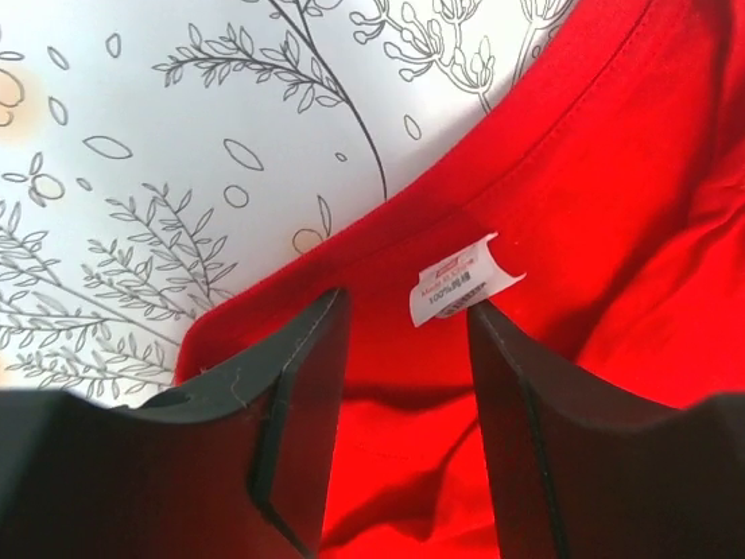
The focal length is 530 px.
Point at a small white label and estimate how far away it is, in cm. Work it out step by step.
Position in the image: (468, 276)
Opposite edges: (410, 308), (494, 263)
Size in the image = √((494 - 410)² + (308 - 263)²) = 95 px
Real size ≈ 2.7 cm
Distance from the camera = focal length × real size / size in the image = 530 × 2.7 / 95 = 15.1 cm
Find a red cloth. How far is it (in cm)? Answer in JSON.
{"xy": [659, 174], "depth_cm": 14.8}
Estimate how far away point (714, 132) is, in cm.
14.4
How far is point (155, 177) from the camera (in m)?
0.13
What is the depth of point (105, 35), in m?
0.12
